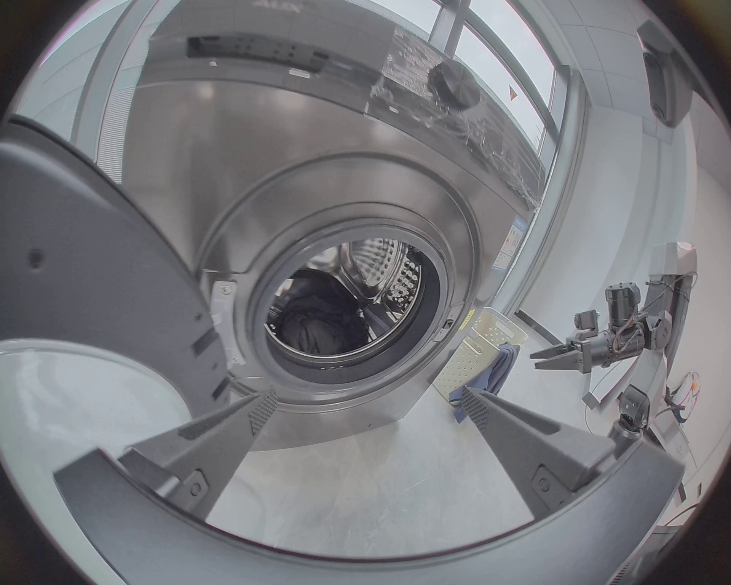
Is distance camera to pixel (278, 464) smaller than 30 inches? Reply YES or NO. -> YES
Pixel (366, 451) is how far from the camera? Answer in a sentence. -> The camera's distance to pixel (366, 451) comes out to 20.1 inches.
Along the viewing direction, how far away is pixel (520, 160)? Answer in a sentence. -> The photo places pixel (520, 160) at a depth of 8.7 inches.
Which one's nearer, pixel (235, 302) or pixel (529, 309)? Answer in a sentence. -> Of pixel (235, 302) and pixel (529, 309), the shallower in depth is pixel (235, 302).
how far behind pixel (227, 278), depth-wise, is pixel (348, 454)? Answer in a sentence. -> The depth of pixel (348, 454) exceeds that of pixel (227, 278) by 12.1 inches.
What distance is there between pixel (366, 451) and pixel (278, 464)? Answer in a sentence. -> Measured point to point, pixel (366, 451) and pixel (278, 464) are 10.4 inches apart.
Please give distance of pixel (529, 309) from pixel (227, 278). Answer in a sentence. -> The distance of pixel (529, 309) from pixel (227, 278) is about 104.4 inches.
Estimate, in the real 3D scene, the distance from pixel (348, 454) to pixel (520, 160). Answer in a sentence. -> Between pixel (348, 454) and pixel (520, 160), the distance is 31.5 inches.
